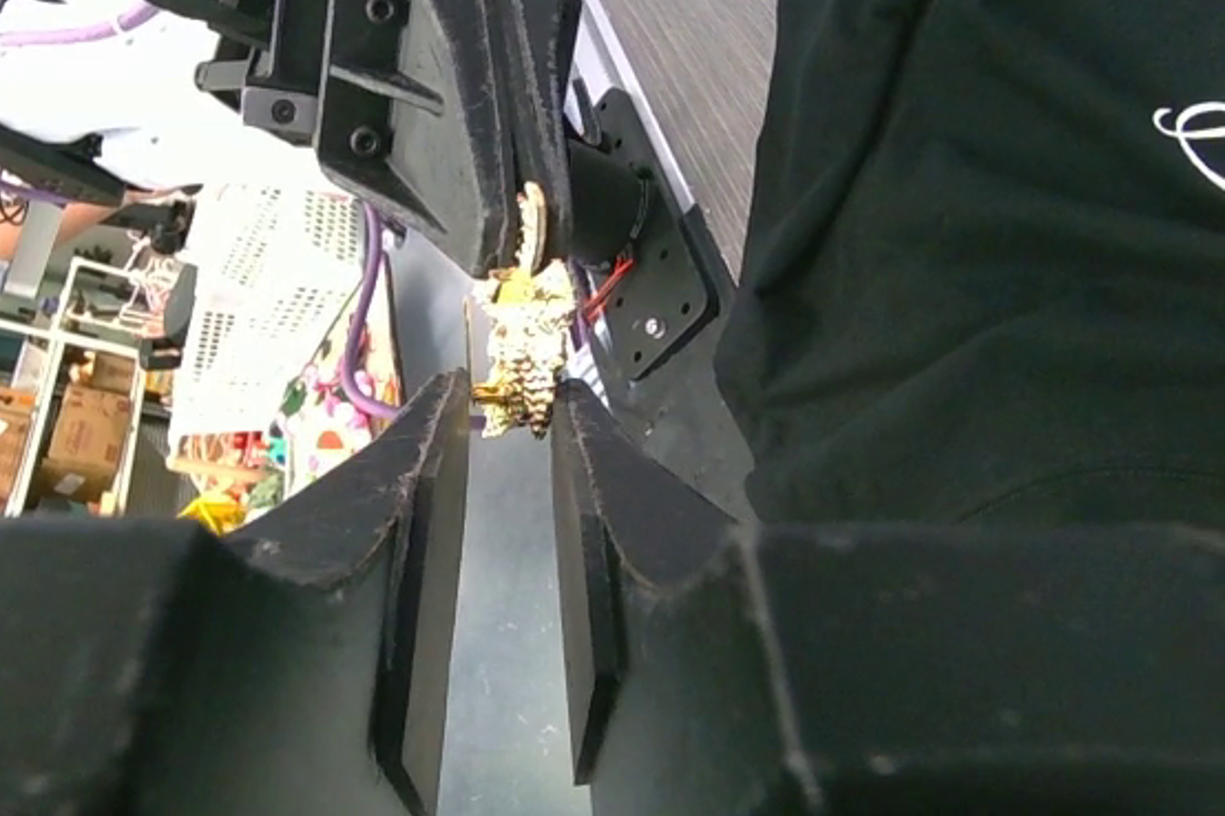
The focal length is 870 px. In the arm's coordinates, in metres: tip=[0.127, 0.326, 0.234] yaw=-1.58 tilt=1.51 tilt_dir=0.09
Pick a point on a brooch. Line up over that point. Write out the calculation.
Brooch: at (522, 368)
Going straight down, the gripper lands at: (1110, 581)
Gap right in the image ~ 0.009 m (measured parallel to the ground, though from here the point appears left of the landing spot)
Gap up in the image ~ 0.000 m
Image right, in the arm's axes = (cos(yaw), sin(yaw)) = (cos(-1.58), sin(-1.58)) = (-0.009, -1.000)
Image up, in the arm's axes = (-sin(yaw), cos(yaw)) = (1.000, -0.009)
Move = gap right * image right + gap up * image up = 0.009 * (-0.009, -1.000) + 0.000 * (1.000, -0.009) = (0.000, -0.009) m
Goal = tip + move = (0.127, 0.326) + (0.000, -0.009) = (0.127, 0.317) m
Distance to move = sqrt(0.000**2 + (-0.009)**2) = 0.009 m
Lined up to begin with (within 0.02 m)? 0.009 < 0.02, so yes
